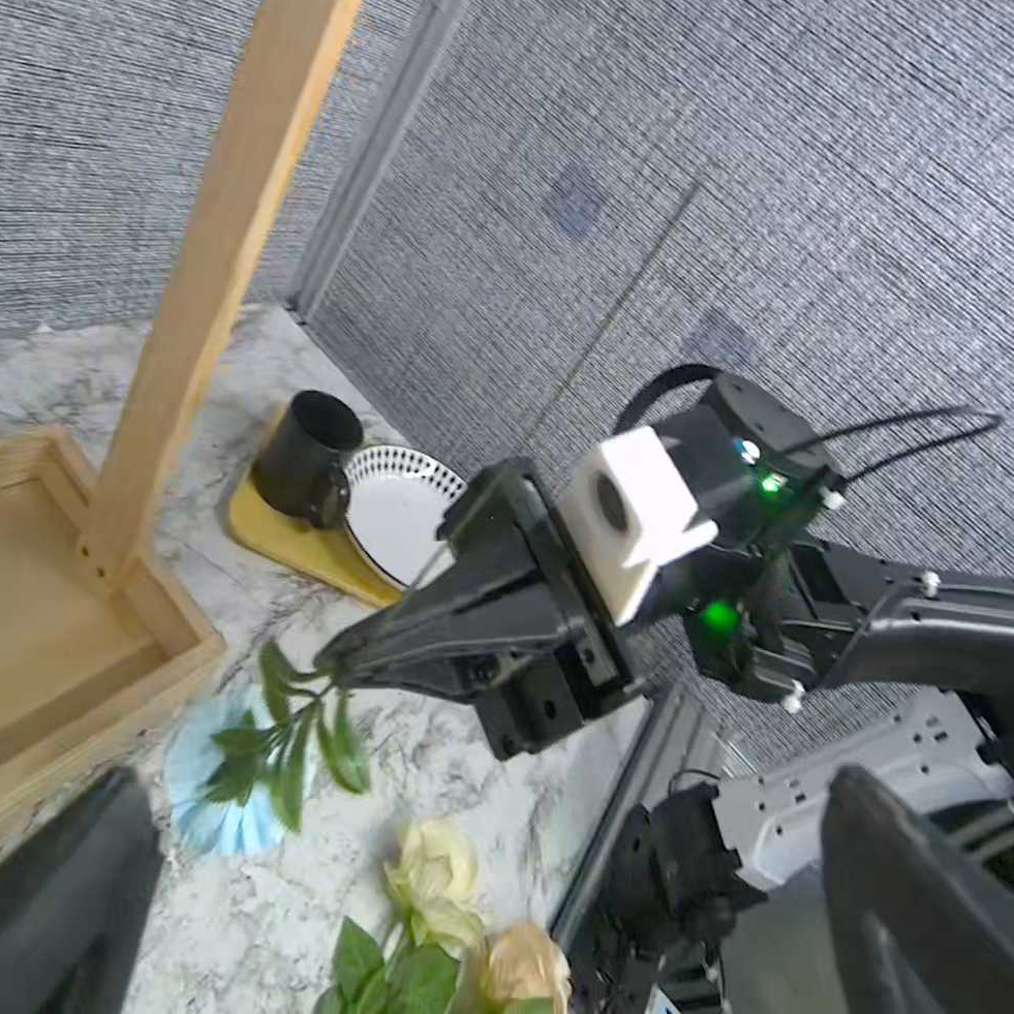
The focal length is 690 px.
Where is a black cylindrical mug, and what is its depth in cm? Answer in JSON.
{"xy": [297, 468], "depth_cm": 66.0}
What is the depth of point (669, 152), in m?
0.75
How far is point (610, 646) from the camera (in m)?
0.25
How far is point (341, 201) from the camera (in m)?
0.96
